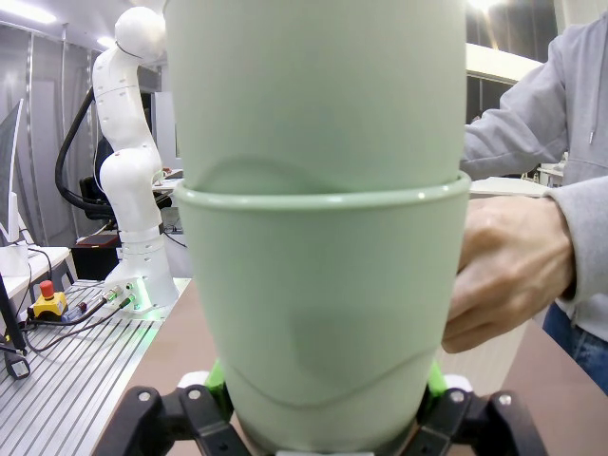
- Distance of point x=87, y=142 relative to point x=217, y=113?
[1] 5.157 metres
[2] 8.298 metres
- 1
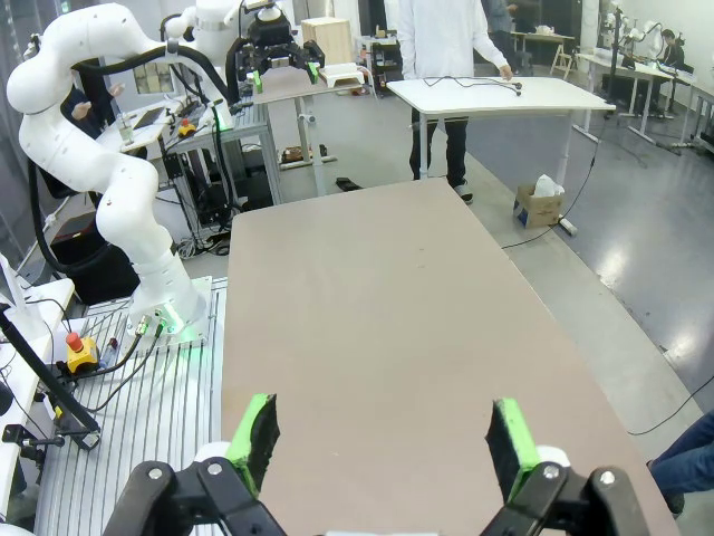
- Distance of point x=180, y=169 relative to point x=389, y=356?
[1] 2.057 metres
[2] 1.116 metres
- 1
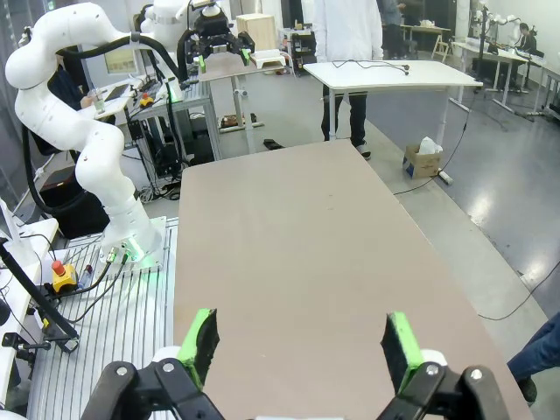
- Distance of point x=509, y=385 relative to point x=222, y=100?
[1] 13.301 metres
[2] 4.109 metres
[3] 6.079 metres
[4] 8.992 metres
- 2
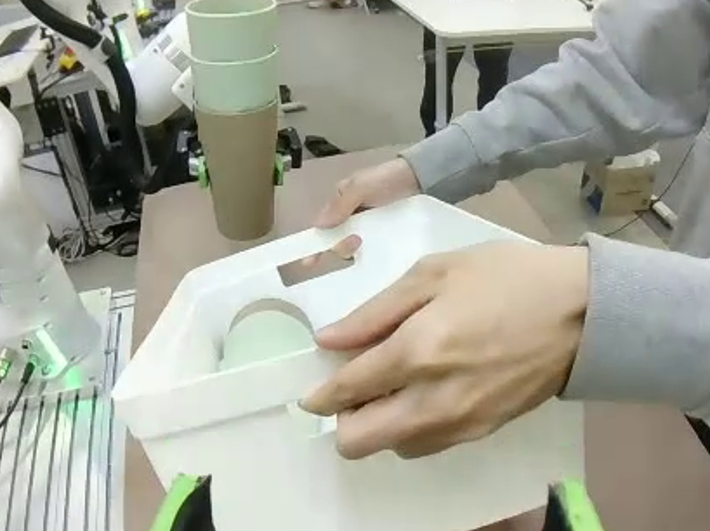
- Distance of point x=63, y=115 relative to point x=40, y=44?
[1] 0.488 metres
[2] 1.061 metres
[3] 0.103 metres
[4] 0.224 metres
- 1
